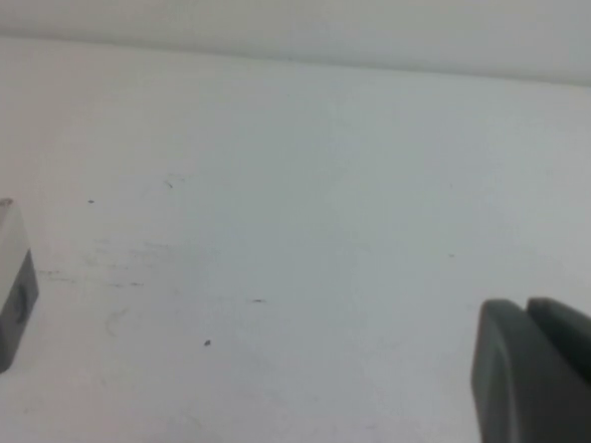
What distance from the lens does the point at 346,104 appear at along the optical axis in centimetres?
59.1

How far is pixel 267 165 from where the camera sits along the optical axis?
1.600 ft

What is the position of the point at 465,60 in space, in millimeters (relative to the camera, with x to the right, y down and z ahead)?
(178, -169, 645)

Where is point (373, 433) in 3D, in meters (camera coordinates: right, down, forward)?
(0.037, 0.101, 0.288)

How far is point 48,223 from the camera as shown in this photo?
0.409m

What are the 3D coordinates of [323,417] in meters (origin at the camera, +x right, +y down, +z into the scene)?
(0.013, 0.095, 0.294)

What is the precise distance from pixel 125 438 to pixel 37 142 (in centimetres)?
30.0

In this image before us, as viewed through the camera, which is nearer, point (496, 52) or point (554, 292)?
point (554, 292)

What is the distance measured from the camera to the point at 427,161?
1.671 feet

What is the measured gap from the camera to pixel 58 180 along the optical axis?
1.482 feet

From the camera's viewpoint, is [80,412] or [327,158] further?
[327,158]

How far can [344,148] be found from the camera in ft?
1.704

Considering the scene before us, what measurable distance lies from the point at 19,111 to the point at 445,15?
1.368ft

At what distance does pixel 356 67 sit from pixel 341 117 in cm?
11.6

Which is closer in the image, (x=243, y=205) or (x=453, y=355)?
(x=453, y=355)

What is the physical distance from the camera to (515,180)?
1.609 feet

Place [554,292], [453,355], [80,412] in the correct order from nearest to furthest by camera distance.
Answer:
[80,412] → [453,355] → [554,292]

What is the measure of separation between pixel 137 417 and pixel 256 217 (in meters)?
0.176

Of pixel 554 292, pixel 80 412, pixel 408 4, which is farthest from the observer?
pixel 408 4

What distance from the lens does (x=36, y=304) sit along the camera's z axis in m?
0.347

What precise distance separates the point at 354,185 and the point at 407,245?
80 millimetres

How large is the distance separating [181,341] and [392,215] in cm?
18.6

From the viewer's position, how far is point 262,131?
1.760 ft
